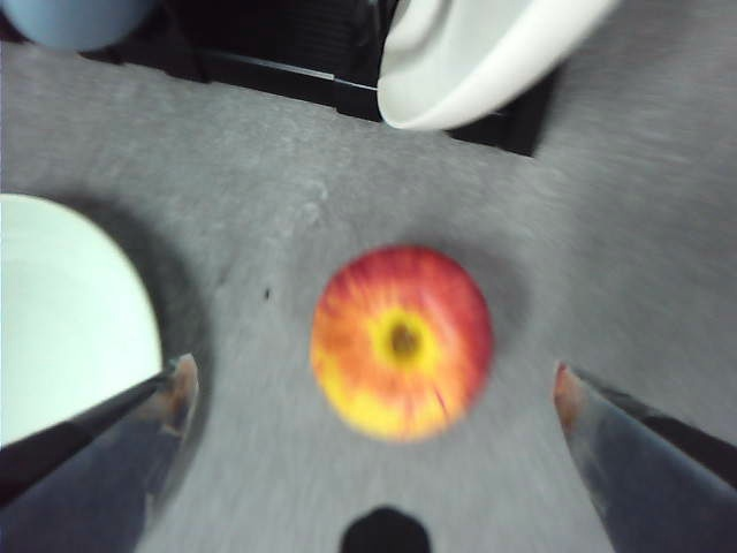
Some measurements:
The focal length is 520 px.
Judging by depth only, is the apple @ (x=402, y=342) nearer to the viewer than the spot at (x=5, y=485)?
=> No.
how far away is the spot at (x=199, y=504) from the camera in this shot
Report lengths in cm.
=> 23.5 cm.
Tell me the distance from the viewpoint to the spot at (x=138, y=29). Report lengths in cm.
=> 27.0 cm.
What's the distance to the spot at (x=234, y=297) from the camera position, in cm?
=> 25.7 cm.
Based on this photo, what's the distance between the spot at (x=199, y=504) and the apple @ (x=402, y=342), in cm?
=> 13.1 cm.
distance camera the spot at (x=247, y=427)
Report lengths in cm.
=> 24.1 cm.
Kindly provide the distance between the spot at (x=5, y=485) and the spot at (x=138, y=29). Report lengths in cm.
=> 26.3 cm.
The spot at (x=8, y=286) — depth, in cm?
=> 27.0 cm.
